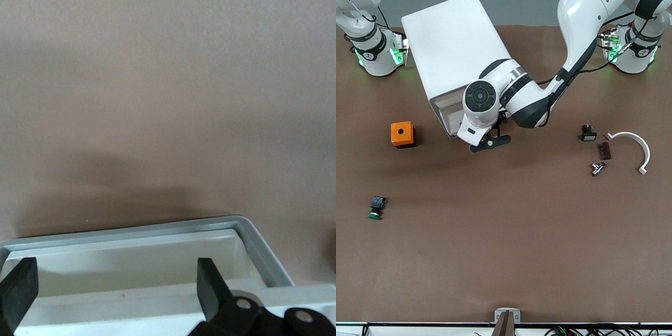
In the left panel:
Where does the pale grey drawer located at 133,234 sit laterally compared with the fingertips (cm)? 0.9 cm right.
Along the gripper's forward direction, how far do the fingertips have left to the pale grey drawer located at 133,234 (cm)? 12.9 cm.
